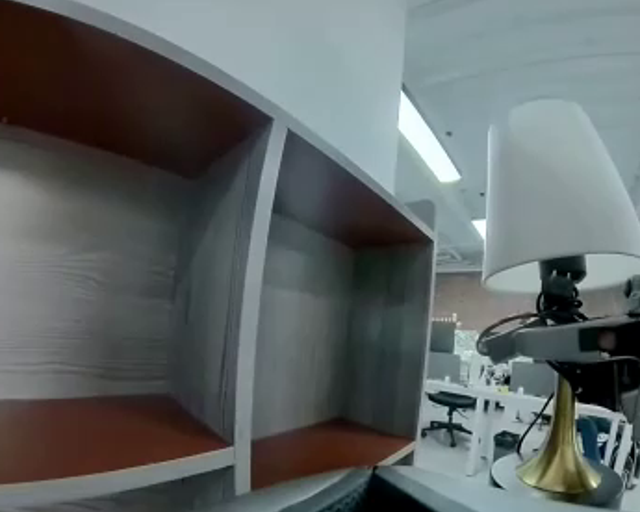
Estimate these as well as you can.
the depth at the spot at pixel (x=305, y=78)? Answer in a sentence.
=> The image puts the spot at pixel (x=305, y=78) at a depth of 40.8 centimeters.
What is the depth value of the spot at pixel (x=130, y=425)? Answer in a sentence.
=> The estimated depth of the spot at pixel (x=130, y=425) from the camera is 14.8 centimeters.
The spot at pixel (x=364, y=381) and the spot at pixel (x=512, y=251): which of them is farther from the lens? Answer in a sentence.
=> Looking at the spot at pixel (x=364, y=381) and the spot at pixel (x=512, y=251), the one further back is the spot at pixel (x=364, y=381).
Depth reading at the spot at pixel (x=294, y=459)? Answer in a sentence.
=> Relative to the camera, the spot at pixel (x=294, y=459) sits at a depth of 23.9 centimeters.
Work out how far the spot at pixel (x=481, y=154) is from the camera's viewpoint. Answer in a sentence.
=> From the look of it, the spot at pixel (x=481, y=154) is 245.2 centimeters from the camera.
How far from the camera would you say the spot at pixel (x=286, y=104) is? Answer in a sentence.
=> In this image, the depth of the spot at pixel (x=286, y=104) is roughly 38.1 centimeters.
